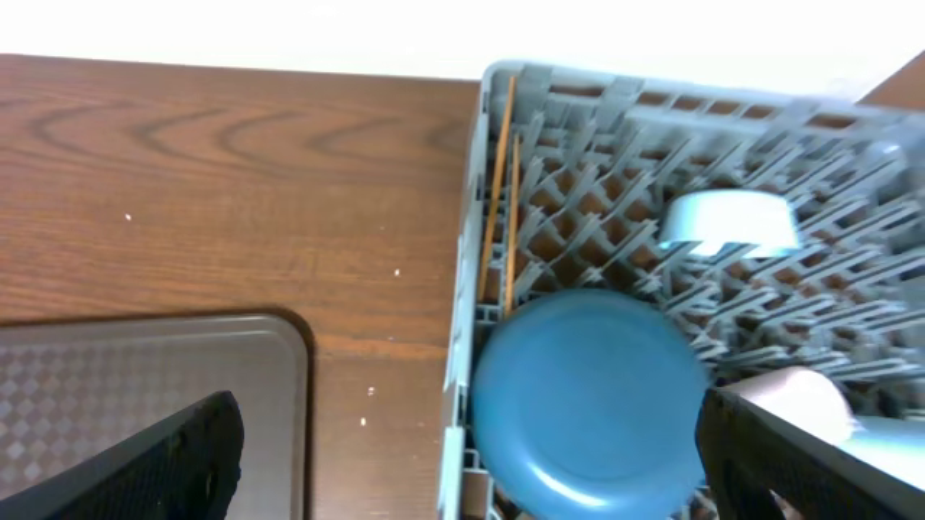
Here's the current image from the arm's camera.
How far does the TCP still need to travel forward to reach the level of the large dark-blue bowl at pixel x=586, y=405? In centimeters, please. 20.2 cm
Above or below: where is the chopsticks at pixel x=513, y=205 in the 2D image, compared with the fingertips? above
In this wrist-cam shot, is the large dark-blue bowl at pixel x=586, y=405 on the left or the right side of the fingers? right
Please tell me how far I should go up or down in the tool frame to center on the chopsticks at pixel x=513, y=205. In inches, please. down 3.3 in
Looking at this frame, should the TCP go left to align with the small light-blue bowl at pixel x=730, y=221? no
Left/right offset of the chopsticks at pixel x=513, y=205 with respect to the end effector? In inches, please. right 2.2 in
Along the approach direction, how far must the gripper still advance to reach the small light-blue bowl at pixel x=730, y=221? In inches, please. 11.8 in
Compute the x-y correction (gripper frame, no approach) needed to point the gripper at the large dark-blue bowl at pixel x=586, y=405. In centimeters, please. right 9.4 cm, then down 17.5 cm
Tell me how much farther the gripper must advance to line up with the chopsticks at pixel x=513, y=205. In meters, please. 0.404 m
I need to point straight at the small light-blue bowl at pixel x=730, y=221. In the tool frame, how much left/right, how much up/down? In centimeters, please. right 22.7 cm, then down 6.4 cm
